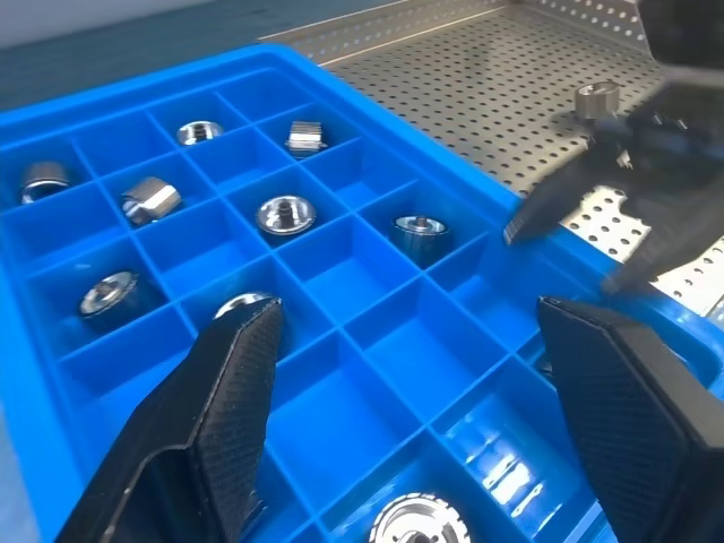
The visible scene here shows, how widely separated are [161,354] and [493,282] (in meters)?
0.18

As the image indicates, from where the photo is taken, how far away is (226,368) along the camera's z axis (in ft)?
0.23

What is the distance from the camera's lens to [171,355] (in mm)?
213

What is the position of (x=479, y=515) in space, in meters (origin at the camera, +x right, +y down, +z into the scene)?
(0.044, 0.090, 0.162)

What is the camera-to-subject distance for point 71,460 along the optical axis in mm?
143

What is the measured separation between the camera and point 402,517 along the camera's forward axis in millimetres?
158

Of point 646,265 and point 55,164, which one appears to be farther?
point 55,164

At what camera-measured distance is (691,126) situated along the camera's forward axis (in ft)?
0.59

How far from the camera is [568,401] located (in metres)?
0.09

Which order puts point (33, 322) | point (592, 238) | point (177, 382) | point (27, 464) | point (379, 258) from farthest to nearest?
point (592, 238) > point (379, 258) > point (33, 322) > point (27, 464) > point (177, 382)

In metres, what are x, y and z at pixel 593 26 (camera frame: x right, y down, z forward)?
(0.284, -0.303, 0.533)

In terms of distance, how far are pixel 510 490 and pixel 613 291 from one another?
0.09 m

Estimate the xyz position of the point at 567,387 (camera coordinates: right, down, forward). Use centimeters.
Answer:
(4.2, 2.3, 8.9)

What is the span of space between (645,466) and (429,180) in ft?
0.68

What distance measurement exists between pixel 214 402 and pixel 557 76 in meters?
0.51

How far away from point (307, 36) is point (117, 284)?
346 mm

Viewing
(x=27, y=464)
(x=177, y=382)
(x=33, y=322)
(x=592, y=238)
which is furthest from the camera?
(x=592, y=238)

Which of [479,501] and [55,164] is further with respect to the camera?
[55,164]

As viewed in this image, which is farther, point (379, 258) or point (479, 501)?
point (379, 258)

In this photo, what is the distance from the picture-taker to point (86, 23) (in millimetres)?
480

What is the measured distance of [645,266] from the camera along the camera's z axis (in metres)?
0.16

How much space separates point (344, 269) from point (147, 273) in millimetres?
105

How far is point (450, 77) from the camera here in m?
0.46
